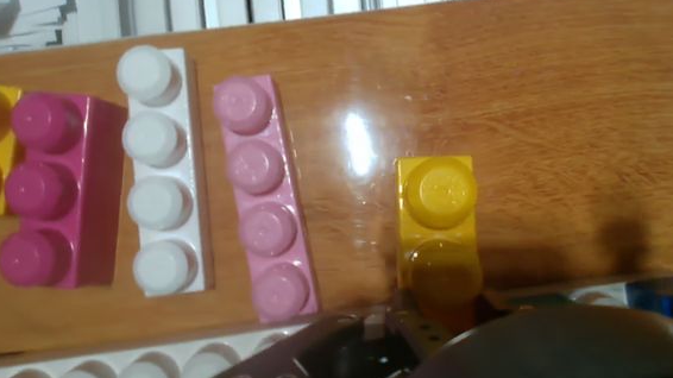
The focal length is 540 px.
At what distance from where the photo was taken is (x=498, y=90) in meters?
0.290

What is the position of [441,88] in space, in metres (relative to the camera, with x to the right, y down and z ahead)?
(0.058, -0.055, 0.292)

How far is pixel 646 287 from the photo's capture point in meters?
0.249

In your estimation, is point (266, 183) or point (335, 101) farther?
point (335, 101)

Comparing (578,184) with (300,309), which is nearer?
(300,309)

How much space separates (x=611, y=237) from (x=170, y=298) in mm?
243

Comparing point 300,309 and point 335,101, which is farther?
point 335,101

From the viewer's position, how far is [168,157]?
269 millimetres

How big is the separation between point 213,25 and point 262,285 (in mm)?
149

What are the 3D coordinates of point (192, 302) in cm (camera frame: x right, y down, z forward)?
(-8.0, 6.3, 30.1)

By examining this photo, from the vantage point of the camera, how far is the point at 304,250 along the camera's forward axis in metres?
0.278

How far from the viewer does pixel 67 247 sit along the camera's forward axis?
0.263 meters

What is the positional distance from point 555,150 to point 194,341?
0.705ft

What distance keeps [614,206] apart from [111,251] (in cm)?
27.3

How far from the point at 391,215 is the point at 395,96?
0.065m

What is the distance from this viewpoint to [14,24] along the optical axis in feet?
0.997

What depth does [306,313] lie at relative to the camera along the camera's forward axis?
279mm

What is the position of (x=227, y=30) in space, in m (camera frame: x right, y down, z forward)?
(-0.060, -0.088, 0.301)

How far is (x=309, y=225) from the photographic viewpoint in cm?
29.7

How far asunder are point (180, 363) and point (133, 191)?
8.8cm

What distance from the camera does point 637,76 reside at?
285mm
